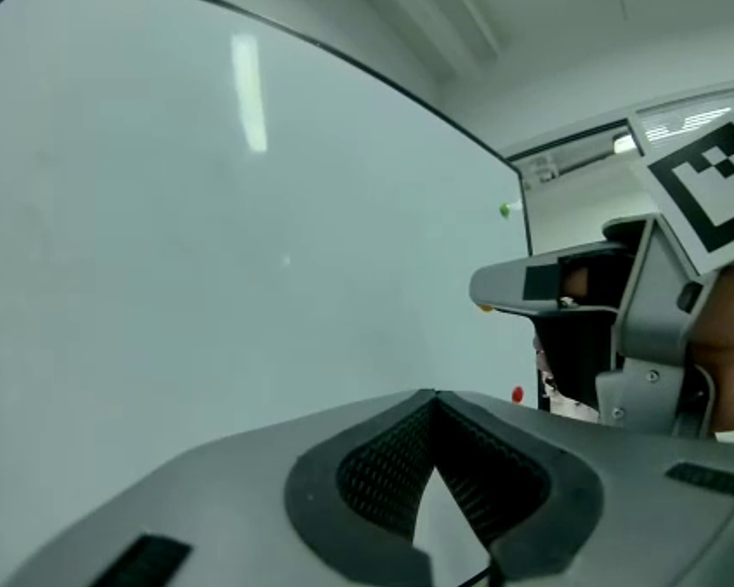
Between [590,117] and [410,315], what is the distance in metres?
1.618

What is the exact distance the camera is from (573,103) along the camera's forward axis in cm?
97.2

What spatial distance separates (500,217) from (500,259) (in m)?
0.101

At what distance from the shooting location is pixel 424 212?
0.391 meters

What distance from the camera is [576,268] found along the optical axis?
0.103m

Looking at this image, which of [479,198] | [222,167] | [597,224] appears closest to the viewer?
[222,167]

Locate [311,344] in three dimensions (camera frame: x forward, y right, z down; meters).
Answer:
(0.289, -0.060, 0.055)

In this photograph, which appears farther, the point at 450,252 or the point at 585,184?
the point at 585,184

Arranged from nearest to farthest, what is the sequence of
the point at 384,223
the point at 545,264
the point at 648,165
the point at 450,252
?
the point at 648,165 → the point at 545,264 → the point at 384,223 → the point at 450,252

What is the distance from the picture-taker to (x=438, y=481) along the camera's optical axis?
32.1cm

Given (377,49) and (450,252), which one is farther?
(377,49)

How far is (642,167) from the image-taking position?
0.067 m

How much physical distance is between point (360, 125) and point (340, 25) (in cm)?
153.8

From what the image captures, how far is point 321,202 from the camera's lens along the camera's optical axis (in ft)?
1.043

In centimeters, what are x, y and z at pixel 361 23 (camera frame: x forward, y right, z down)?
(123.8, -14.7, -175.4)

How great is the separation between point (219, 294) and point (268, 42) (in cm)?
37.9

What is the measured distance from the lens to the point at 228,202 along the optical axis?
0.269 meters

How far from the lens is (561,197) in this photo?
8.465 feet

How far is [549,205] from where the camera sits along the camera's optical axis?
8.855ft

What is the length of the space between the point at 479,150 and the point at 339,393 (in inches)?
21.90

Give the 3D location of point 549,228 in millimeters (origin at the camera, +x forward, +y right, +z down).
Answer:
(2698, 2268, -800)

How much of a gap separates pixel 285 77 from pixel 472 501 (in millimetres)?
479

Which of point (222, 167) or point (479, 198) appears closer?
point (222, 167)
